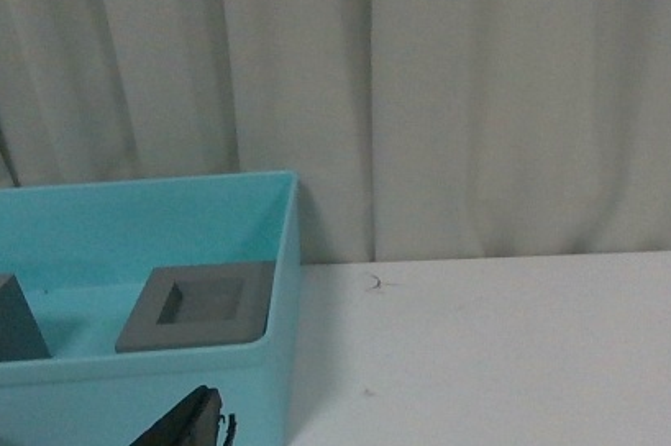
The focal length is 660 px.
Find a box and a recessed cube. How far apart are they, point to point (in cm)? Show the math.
Box: pixel (41, 418), depth ≈ 37.6 cm
Recessed cube: pixel (192, 304), depth ≈ 44.6 cm
Gap across the image ≈ 8.9 cm
Depth gap = 44.6 - 37.6 = 7.0 cm
Straight-line distance = √(gap across the image² + depth gap²) = √(8.9² + 7.0²) = 11.3 cm
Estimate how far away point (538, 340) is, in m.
0.52
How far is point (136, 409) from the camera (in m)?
0.38
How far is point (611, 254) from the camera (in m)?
0.63
